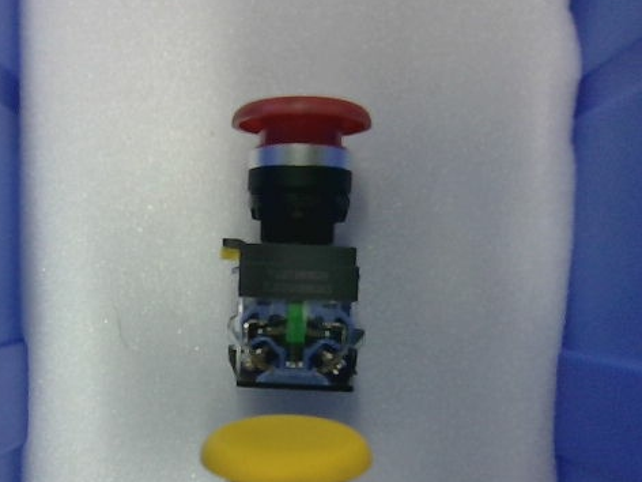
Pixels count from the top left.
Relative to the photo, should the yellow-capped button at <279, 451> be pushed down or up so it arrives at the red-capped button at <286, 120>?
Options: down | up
up
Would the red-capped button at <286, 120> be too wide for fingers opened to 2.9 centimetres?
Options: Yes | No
No
